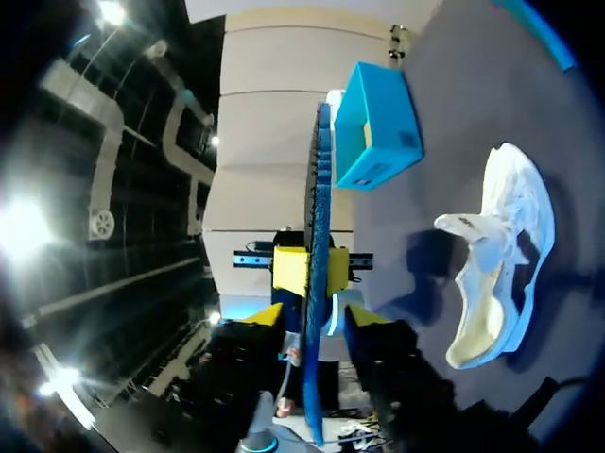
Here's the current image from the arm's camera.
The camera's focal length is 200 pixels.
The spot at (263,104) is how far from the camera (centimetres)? 165 cm.
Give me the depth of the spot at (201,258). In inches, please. 232 in.
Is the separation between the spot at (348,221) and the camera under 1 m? No.
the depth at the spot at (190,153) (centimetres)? 468 cm.
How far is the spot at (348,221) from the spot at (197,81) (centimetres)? 564 cm.
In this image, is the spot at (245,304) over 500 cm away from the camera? No.
